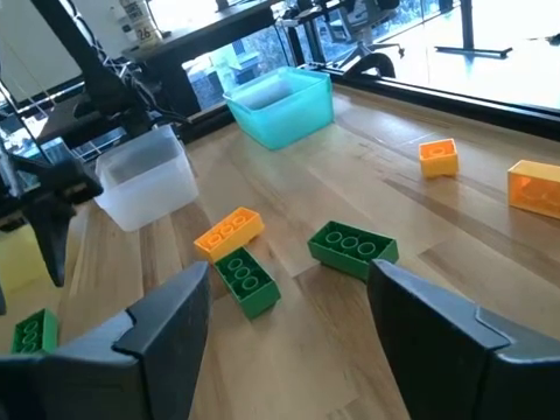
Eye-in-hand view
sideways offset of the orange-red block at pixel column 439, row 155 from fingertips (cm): right: 16
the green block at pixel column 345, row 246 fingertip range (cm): 20
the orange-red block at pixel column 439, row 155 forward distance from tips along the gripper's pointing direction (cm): 25
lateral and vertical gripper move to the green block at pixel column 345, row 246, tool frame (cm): right: 6, then down: 8
